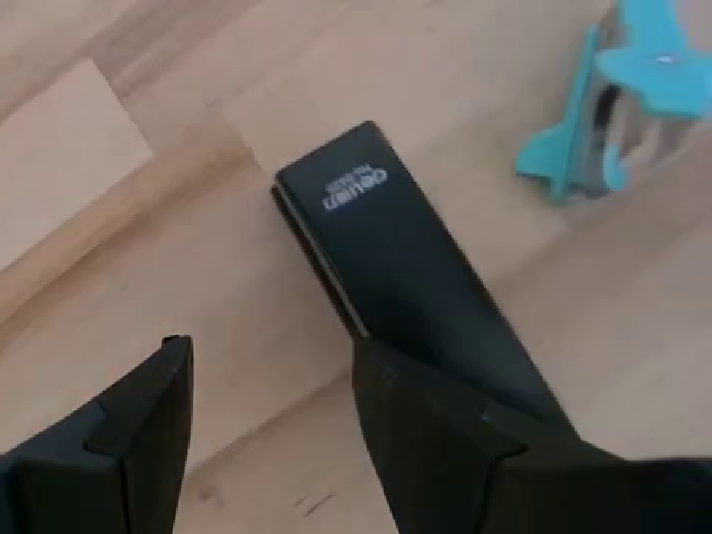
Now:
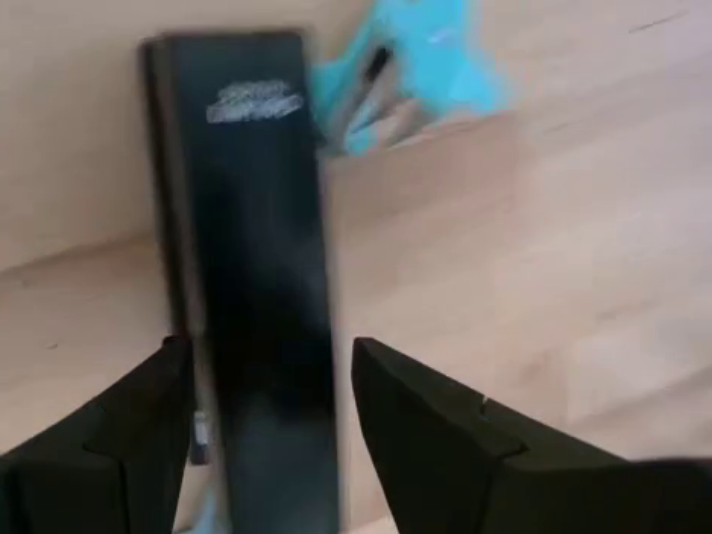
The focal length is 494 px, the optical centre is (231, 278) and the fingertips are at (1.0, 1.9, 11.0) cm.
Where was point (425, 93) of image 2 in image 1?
[669, 109]
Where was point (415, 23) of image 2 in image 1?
[632, 61]
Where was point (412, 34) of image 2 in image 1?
[627, 72]
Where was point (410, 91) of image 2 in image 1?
[656, 111]
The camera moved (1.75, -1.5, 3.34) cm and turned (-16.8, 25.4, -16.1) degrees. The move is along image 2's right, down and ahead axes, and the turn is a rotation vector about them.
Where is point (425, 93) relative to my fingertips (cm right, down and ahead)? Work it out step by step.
Match in image 1: (669, 109)
Lens distortion: small, but the point shifts too little to triangulate reliably
Depth by eye ≈ 9.5 cm
Right of the camera = (x - centre x) · depth / focal length = (425 - 231) · 9.5 / 494 = 3.7 cm
Down from the camera = (y - centre y) · depth / focal length = (93 - 278) · 9.5 / 494 = -3.6 cm
Offset = (right, down, depth) - fingertips = (3.7, -3.6, 9.5) - (1.0, 1.9, 11.0) = (2.7, -5.5, -1.5) cm
Between the fingers? no
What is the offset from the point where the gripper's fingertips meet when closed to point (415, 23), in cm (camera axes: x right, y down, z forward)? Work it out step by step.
Match in image 1: (632, 61)
Lens distortion: small, but the point shifts too little to triangulate reliably
Depth by eye ≈ 9.4 cm
Right of the camera = (x - centre x) · depth / focal length = (415 - 231) · 9.4 / 494 = 3.5 cm
Down from the camera = (y - centre y) · depth / focal length = (23 - 278) · 9.4 / 494 = -4.9 cm
Offset = (right, down, depth) - fingertips = (3.5, -4.9, 9.4) - (1.0, 1.9, 11.0) = (2.5, -6.8, -1.6) cm
Between the fingers? no
